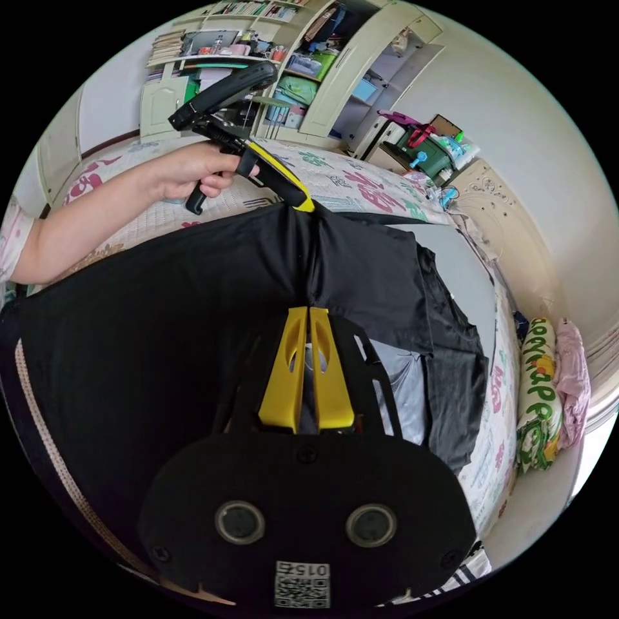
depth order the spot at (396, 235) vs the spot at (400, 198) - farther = spot at (400, 198)
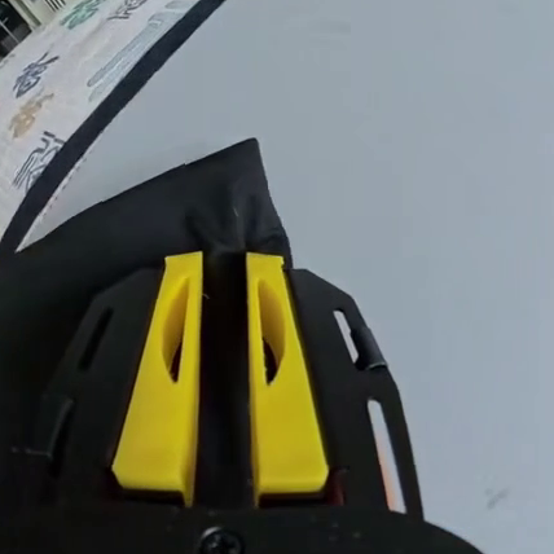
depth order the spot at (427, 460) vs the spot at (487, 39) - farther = spot at (487, 39)
